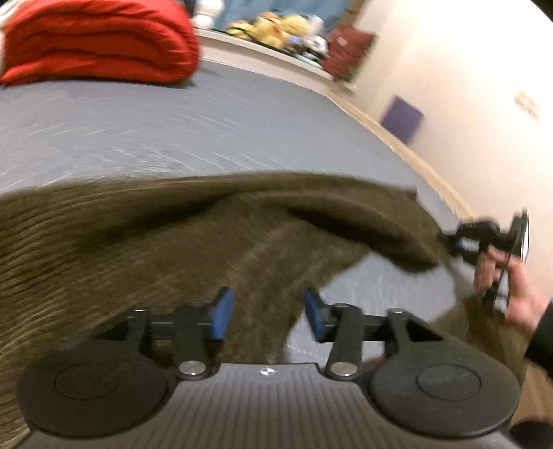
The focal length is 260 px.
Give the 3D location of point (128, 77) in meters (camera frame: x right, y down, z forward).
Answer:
(-0.375, -0.413, 0.519)

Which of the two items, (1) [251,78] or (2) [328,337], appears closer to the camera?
(2) [328,337]

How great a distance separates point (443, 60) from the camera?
107.4 centimetres

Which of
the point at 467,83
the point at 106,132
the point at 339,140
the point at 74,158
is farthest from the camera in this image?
the point at 467,83

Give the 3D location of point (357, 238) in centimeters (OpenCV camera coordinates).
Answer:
(11.2, 0.5, 32.7)

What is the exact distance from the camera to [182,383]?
0.06 meters

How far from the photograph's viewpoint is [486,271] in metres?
0.31

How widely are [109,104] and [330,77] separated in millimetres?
1345

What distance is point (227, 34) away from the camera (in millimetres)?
1253

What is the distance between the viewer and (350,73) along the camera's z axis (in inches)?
52.56

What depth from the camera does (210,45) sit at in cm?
98.4

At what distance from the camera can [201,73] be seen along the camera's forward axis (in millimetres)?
812

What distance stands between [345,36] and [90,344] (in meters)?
1.81

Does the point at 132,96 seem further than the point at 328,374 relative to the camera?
Yes

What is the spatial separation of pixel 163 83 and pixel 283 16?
1192 millimetres

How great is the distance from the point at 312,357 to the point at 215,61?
1325 millimetres

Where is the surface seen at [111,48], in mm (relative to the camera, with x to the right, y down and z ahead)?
(-393, -459, 423)

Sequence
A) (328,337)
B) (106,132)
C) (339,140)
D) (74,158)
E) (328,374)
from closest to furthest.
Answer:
(328,374) < (328,337) < (74,158) < (106,132) < (339,140)

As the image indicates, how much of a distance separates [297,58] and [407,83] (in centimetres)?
74.7

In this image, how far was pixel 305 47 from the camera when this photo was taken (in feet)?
4.31

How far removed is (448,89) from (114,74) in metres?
1.65

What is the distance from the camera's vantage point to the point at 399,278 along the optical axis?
0.32m

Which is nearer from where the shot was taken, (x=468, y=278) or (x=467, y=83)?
(x=468, y=278)
